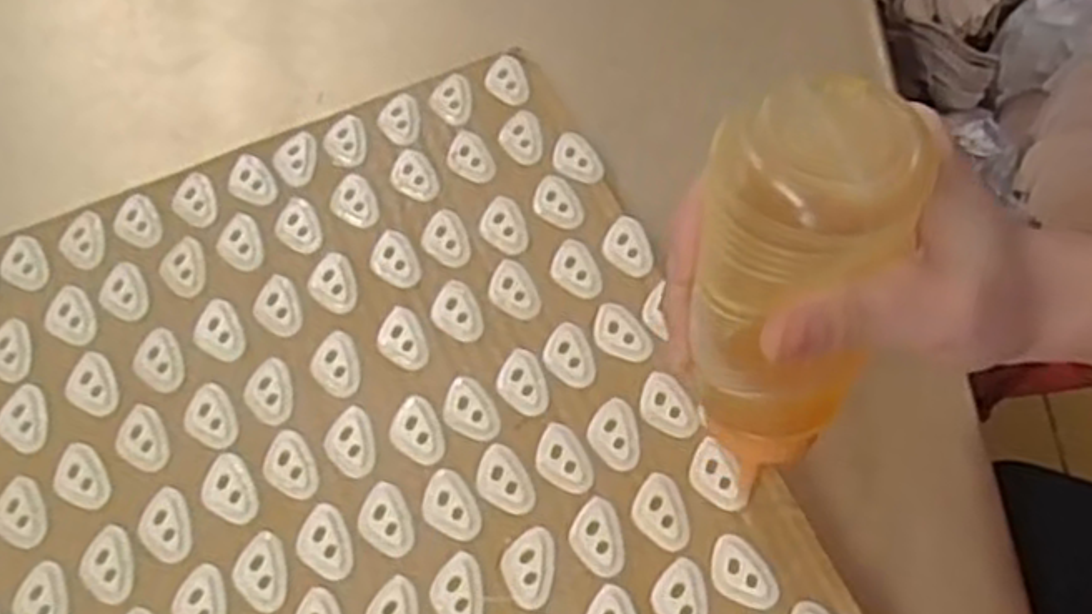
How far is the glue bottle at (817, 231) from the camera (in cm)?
28.5
